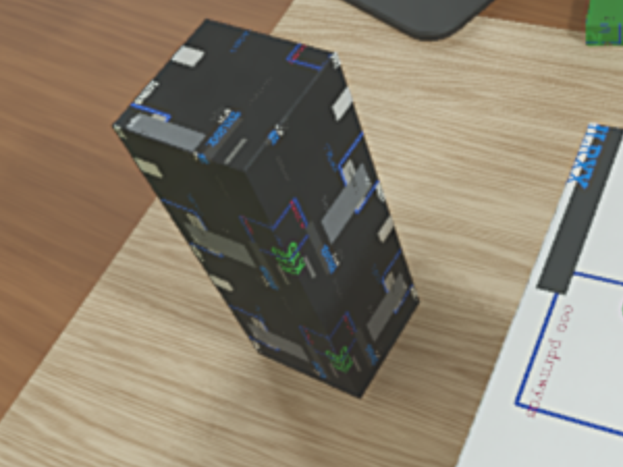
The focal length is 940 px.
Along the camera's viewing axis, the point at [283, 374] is 54.5 centimeters out.
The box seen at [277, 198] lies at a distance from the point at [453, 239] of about 20.4 centimeters.
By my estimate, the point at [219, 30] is 42.4 centimeters from the camera.
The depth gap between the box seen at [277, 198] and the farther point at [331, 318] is 7.1 centimeters.
